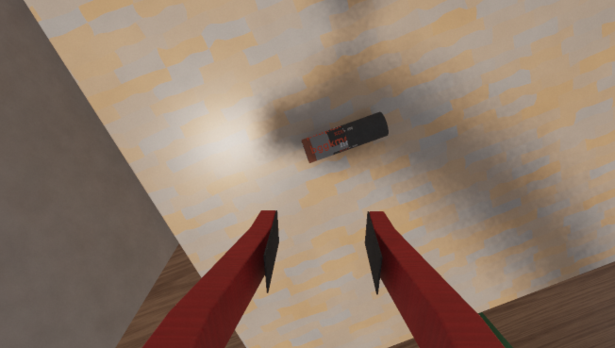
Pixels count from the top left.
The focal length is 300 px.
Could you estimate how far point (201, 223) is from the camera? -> About 276 millimetres
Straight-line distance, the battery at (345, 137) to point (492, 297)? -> About 265 millimetres
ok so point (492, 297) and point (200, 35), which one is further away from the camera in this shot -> Point (492, 297)
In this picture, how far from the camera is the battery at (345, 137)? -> About 242 millimetres
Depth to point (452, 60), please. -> About 253 millimetres
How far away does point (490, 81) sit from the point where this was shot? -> About 260 millimetres
